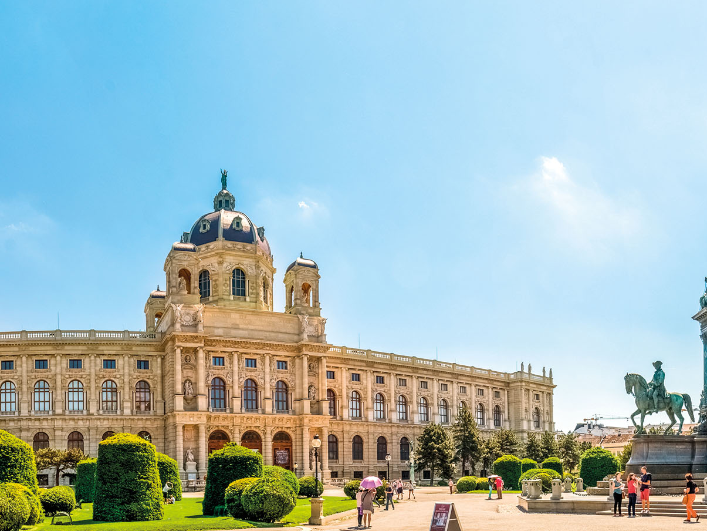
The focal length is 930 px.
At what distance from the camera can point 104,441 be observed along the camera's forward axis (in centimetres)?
3200

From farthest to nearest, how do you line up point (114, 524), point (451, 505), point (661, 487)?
point (661, 487), point (114, 524), point (451, 505)

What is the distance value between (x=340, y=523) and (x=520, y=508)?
9.00 metres

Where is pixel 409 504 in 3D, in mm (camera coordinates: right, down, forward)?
(3007, 12795, 50877)

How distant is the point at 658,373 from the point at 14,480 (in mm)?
28268

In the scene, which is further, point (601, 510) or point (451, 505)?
point (601, 510)

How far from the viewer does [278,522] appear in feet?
105

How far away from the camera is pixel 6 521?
92.3 feet

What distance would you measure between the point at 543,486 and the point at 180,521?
2495 centimetres

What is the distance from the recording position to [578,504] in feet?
119

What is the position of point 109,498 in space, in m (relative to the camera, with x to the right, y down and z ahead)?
(-8.36, 7.95, 32.11)

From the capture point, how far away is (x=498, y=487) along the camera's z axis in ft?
164

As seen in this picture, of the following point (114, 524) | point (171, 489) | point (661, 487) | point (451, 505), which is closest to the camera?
point (451, 505)

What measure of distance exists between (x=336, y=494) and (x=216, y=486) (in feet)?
106

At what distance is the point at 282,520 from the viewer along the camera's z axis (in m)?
33.6

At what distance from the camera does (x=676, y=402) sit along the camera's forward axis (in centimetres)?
4275

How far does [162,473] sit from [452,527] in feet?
85.1

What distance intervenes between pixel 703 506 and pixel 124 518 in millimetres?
19429

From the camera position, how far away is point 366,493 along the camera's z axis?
32590 millimetres

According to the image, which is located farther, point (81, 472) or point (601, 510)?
point (81, 472)

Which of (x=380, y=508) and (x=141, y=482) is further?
(x=380, y=508)

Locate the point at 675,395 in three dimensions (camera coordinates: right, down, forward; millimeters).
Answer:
(14525, 5826, 42894)

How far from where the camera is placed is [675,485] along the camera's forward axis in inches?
1570
